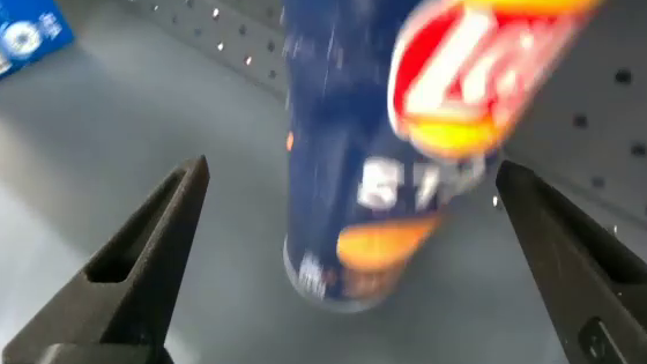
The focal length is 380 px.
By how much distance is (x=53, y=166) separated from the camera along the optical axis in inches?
9.24

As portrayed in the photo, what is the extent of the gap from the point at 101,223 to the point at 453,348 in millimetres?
204

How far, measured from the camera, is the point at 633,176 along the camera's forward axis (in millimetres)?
159

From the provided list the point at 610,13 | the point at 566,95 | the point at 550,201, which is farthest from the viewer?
the point at 566,95

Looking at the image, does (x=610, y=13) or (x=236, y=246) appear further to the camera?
(x=236, y=246)

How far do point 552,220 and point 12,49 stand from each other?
339mm

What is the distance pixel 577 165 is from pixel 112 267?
187mm

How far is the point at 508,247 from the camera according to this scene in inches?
8.89

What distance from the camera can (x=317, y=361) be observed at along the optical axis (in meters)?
0.19

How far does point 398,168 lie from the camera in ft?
0.34

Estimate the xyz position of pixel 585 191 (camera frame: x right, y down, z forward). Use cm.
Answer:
(12.4, 0.4, 17.8)

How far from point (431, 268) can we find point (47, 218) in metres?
0.22

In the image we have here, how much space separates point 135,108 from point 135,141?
0.03m

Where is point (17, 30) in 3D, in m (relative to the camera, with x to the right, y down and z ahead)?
(-0.210, -0.104, 0.262)

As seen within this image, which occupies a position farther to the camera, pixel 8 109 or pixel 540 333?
pixel 8 109

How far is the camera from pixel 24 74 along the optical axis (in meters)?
0.28

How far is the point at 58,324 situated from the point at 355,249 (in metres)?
0.09

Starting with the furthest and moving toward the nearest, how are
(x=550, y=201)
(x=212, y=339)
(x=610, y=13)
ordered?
(x=212, y=339) > (x=610, y=13) > (x=550, y=201)

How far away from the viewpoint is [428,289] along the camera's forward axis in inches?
8.30

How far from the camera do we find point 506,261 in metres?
0.22

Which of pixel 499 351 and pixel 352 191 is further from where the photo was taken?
pixel 499 351

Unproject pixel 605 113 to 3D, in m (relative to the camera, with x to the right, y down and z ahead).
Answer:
(0.113, -0.027, 0.149)

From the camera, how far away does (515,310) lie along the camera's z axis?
0.21 m
